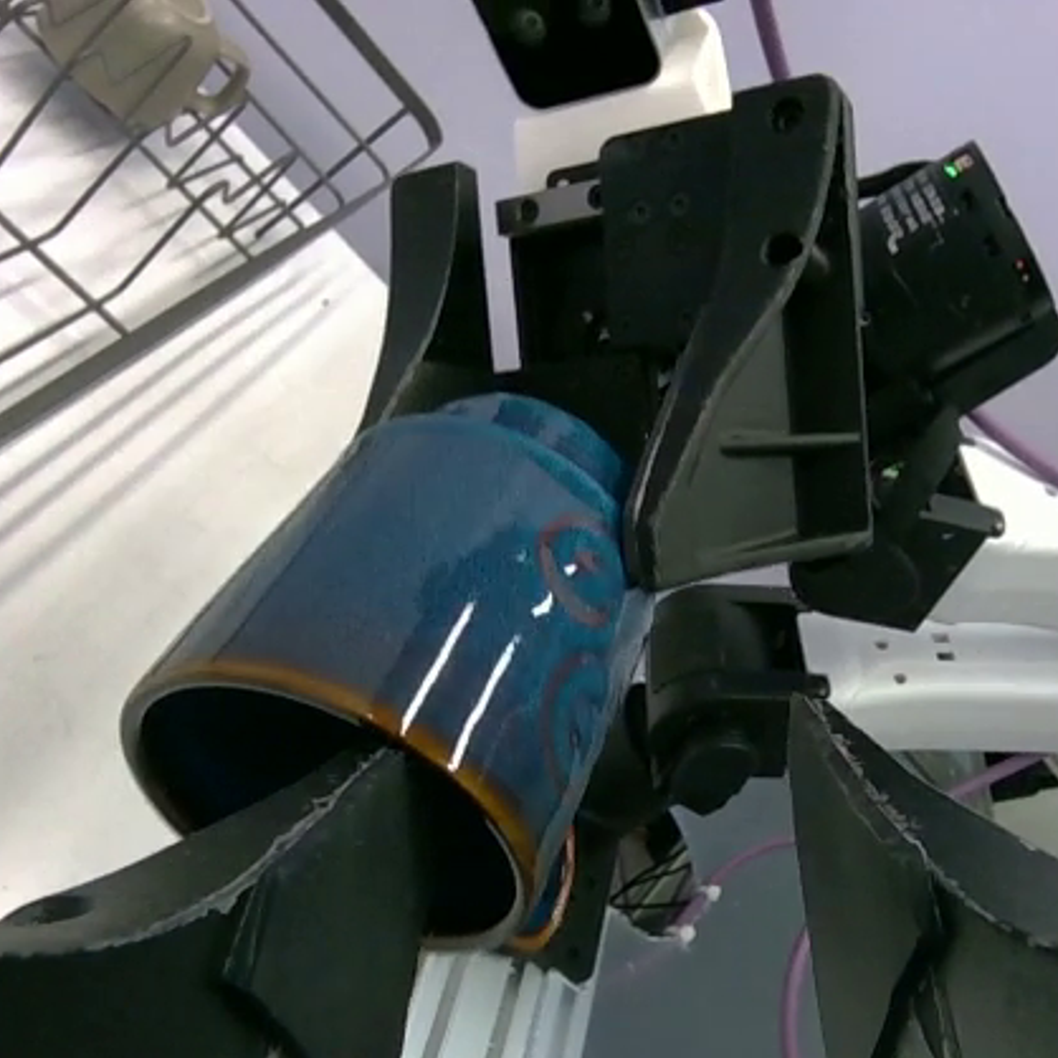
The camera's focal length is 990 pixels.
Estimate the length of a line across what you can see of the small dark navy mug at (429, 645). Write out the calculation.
Actual size ≈ 5.9 cm
Edges: (243, 564), (609, 725)
Size in pixels = √((609 − 243)² + (725 − 564)²) = 400 px
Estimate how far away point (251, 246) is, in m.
0.526
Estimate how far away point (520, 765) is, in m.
0.133
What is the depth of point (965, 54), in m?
0.554
